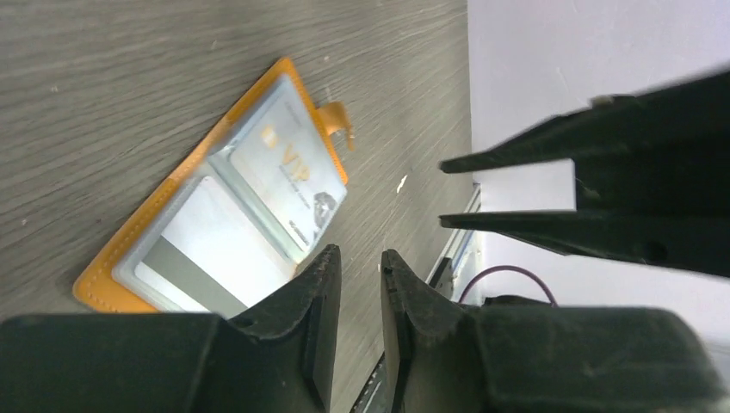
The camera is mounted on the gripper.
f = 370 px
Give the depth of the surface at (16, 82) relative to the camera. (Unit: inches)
4.6 in
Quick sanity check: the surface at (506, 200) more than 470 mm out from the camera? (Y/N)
Y
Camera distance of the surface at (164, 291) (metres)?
0.155 m
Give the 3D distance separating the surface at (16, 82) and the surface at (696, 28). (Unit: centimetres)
63.8 cm
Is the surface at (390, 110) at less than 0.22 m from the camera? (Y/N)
N
